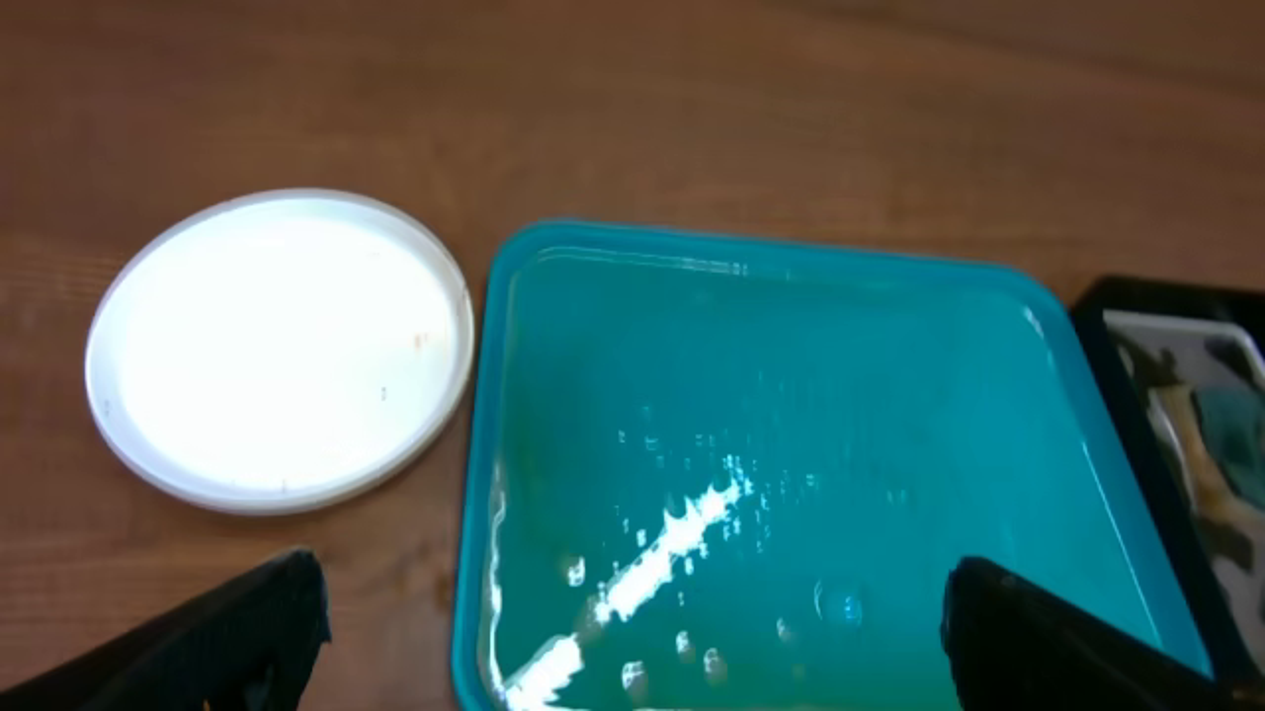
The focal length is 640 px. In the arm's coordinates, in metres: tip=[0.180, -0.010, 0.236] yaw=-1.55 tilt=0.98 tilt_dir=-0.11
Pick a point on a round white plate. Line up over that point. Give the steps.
Round white plate: at (279, 356)
Where the gripper would land: (531, 673)
Offset right in the picture ≈ -0.152 m
Offset up in the picture ≈ 0.155 m
Picture right, in the arm's axes = (cos(yaw), sin(yaw)) = (cos(-1.55), sin(-1.55)) = (0.021, -1.000)
Picture up, in the arm's axes = (-sin(yaw), cos(yaw)) = (1.000, 0.021)
Move = offset right × picture right + offset up × picture up = -0.152 × (0.021, -1.000) + 0.155 × (1.000, 0.021) = (0.152, 0.155) m
Goal = tip + move = (0.180, -0.010) + (0.152, 0.155) = (0.332, 0.145) m
Length of the move = √(0.152² + 0.155²) = 0.217 m
Lined up already (within 0.02 m)? 0.217 ≥ 0.02, so no
